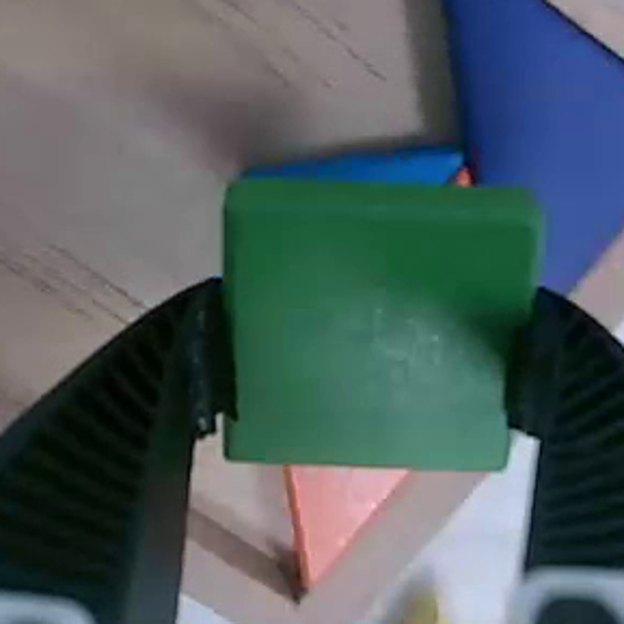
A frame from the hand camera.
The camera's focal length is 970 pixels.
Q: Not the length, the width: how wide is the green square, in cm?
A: Around 3.6 centimeters.
